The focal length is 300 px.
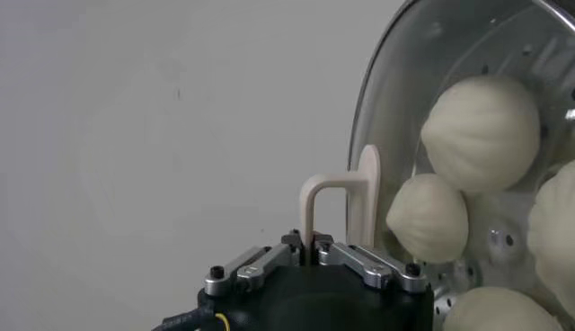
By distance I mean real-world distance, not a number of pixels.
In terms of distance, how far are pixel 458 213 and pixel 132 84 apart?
18.79 inches

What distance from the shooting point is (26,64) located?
458 millimetres

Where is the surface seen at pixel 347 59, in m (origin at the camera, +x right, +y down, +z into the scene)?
(0.095, -0.175, 0.470)

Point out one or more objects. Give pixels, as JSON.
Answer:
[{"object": "glass lid", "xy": [422, 63]}]

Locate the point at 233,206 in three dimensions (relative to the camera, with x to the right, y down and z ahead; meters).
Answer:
(-0.092, 0.060, 0.499)

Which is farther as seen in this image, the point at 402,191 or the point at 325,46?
the point at 325,46

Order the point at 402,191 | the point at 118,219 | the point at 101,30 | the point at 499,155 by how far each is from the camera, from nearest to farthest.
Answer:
the point at 499,155
the point at 402,191
the point at 101,30
the point at 118,219

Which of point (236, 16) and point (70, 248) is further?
point (70, 248)

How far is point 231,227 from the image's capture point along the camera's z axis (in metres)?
0.504

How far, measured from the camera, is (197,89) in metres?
0.469

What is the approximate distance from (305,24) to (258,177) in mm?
253

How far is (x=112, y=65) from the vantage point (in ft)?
1.511

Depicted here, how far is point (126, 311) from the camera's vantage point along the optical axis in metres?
0.516

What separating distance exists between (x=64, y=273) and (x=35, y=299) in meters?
0.068

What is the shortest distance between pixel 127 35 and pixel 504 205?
1.735ft

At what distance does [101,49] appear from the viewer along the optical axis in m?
0.456

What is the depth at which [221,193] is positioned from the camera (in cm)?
49.6

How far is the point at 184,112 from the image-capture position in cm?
47.5
